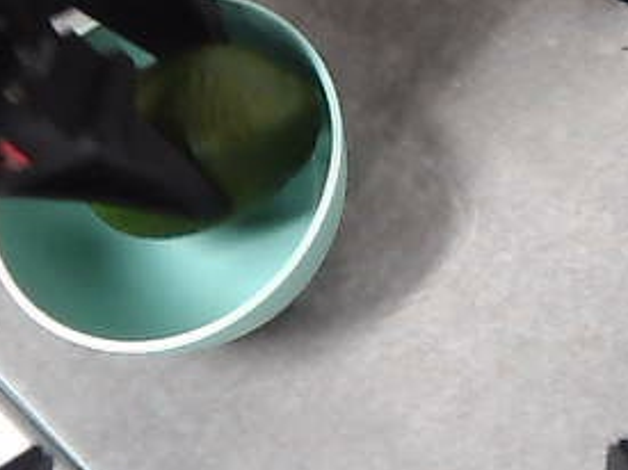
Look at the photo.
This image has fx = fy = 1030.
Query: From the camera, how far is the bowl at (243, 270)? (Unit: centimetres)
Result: 35.4 centimetres
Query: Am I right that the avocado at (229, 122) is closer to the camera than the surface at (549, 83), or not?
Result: yes
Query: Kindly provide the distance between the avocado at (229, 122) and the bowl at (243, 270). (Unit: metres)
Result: 0.074 metres
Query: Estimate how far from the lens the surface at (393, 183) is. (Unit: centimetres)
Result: 35.5 centimetres
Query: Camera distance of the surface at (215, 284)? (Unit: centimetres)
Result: 35.4 centimetres
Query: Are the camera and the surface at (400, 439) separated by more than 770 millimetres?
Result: no
